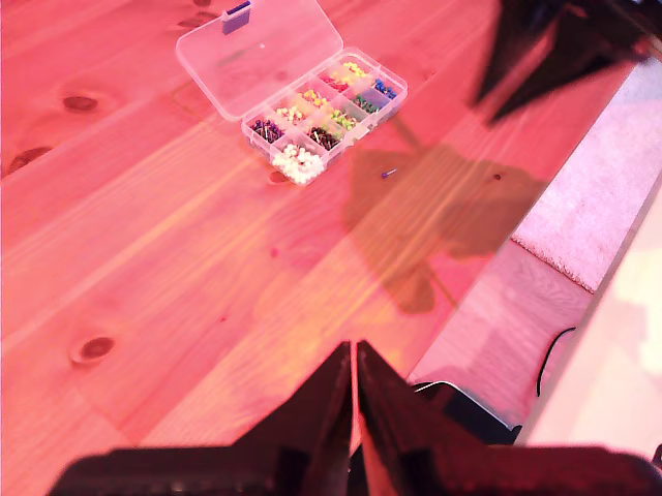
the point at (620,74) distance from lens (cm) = 45.1
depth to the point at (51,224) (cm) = 28.6
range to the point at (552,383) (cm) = 28.1
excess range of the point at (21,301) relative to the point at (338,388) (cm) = 15.9
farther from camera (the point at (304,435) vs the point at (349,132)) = point at (349,132)
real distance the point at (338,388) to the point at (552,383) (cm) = 22.6
